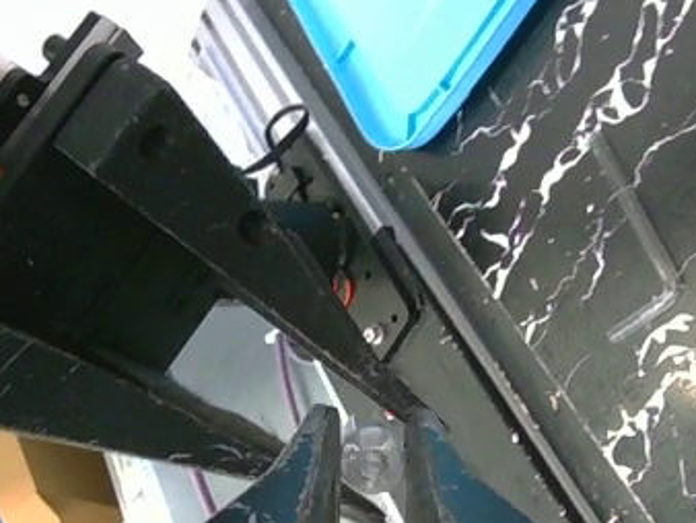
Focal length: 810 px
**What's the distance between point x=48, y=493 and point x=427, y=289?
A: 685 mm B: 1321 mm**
A

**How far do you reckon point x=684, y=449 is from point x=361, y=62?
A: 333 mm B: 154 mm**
A

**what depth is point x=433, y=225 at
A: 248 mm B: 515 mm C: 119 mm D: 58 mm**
B

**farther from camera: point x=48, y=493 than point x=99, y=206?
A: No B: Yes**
B

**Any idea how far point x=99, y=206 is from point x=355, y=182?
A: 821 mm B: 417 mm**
B

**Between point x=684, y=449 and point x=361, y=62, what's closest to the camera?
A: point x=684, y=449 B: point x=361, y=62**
A

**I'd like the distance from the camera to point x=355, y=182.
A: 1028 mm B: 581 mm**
B

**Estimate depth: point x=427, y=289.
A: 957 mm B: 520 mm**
B

